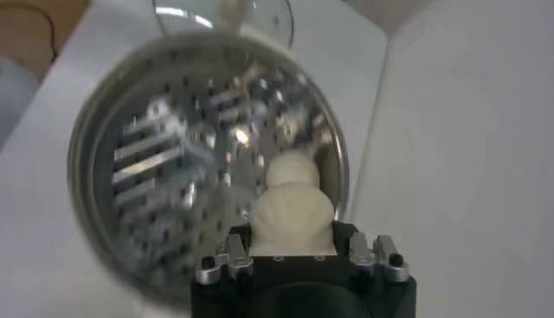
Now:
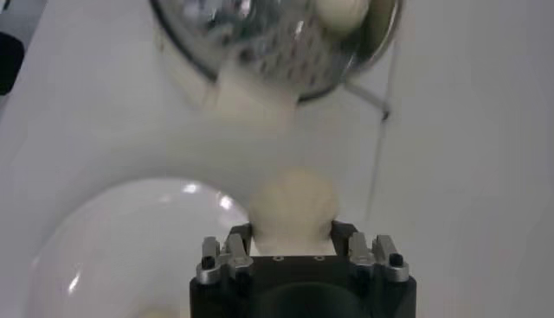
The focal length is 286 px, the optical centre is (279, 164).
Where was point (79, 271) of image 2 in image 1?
out of view
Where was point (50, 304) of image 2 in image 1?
out of view
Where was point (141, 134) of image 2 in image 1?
[80, 286]
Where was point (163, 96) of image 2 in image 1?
hidden
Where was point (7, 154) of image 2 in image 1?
out of view
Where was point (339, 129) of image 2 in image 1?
hidden
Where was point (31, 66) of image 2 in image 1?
out of view
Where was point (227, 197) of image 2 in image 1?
out of view
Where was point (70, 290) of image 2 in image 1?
out of view
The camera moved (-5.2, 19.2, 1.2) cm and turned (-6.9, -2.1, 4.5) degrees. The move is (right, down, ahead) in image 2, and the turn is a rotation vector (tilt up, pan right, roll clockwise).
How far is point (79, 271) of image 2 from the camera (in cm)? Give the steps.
In image 1: out of view, so can't triangulate
Depth by eye ≈ 37.7 cm
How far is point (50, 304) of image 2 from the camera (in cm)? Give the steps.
In image 1: out of view, so can't triangulate
Depth by eye ≈ 36.0 cm
